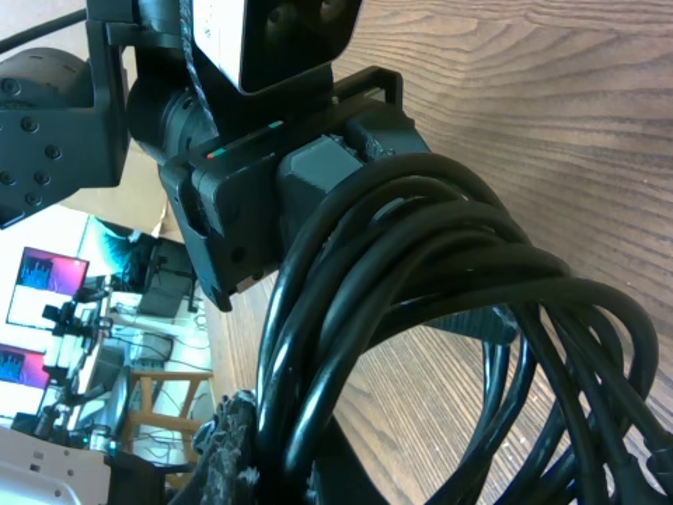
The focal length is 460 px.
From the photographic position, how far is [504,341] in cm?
12.3

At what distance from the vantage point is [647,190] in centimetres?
22.9

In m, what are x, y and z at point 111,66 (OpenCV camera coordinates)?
(-0.094, -0.077, 0.180)

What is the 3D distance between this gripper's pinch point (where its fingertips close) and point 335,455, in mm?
29

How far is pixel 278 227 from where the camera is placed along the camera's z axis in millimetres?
153

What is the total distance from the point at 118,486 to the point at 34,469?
0.071 meters

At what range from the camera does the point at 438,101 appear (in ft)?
1.273

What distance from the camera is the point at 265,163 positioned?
0.445ft

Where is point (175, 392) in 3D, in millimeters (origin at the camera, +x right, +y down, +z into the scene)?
(-977, 848, 2686)

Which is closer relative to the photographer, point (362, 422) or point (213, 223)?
point (213, 223)

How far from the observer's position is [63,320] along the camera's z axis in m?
2.511

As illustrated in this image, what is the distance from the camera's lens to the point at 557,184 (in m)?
0.270

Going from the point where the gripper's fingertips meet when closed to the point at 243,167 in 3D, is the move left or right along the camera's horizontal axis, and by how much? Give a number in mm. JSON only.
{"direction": "left", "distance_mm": 19}

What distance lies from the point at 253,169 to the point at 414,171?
2.40 inches

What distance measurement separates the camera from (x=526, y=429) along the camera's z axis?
0.804 ft

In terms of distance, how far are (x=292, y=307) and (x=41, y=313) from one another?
312.9 centimetres

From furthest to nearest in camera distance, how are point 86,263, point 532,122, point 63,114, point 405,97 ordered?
point 86,263 → point 405,97 → point 532,122 → point 63,114

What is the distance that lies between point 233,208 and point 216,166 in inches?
0.53

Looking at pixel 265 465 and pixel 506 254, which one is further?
pixel 506 254

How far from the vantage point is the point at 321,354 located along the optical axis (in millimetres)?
68

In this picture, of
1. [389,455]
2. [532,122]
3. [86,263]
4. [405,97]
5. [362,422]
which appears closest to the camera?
[532,122]

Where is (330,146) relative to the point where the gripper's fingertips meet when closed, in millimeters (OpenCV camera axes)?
(6, -67, 44)

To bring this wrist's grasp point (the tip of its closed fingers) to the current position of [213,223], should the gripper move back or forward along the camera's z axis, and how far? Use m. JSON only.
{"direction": "forward", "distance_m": 0.045}

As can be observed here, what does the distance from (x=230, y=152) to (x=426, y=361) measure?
22.7 cm

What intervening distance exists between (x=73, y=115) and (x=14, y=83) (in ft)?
0.085

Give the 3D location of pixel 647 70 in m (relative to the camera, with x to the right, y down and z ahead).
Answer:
(0.158, -0.093, 0.245)
